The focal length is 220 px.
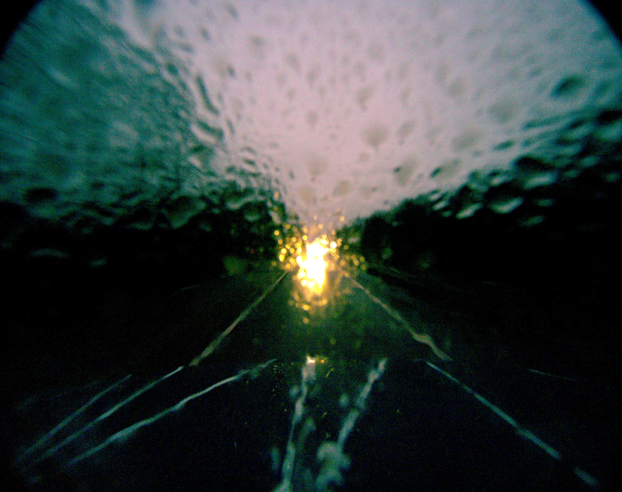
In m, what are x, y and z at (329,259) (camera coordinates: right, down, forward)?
(2.05, 1.31, 25.87)

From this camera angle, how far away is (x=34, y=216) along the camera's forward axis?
8.75m

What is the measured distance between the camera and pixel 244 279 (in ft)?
40.6

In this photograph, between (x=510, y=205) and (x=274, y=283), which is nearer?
(x=274, y=283)

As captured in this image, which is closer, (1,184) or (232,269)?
(1,184)

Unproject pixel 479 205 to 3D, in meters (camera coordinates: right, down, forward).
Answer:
(16.70, -4.29, 21.82)

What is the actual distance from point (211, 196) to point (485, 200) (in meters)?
27.5

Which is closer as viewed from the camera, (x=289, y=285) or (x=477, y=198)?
(x=289, y=285)

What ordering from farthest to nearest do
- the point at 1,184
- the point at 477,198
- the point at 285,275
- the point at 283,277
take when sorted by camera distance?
1. the point at 477,198
2. the point at 285,275
3. the point at 283,277
4. the point at 1,184

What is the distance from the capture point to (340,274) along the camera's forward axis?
1237 centimetres

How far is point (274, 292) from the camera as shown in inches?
321

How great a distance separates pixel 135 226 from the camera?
1353 centimetres

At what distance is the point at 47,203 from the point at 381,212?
42713mm

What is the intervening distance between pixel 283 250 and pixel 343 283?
2240 inches

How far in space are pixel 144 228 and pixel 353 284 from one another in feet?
44.2

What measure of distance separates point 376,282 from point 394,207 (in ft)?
121

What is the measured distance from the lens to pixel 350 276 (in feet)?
37.4

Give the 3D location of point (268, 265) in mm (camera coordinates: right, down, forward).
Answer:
(-4251, 1657, 21257)

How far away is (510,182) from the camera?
66.6ft

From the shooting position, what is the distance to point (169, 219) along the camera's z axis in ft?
58.6

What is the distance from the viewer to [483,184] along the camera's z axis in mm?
22694

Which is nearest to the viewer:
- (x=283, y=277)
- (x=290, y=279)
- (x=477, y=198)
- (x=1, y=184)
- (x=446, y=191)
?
(x=1, y=184)

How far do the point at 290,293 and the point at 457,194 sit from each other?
22.5m
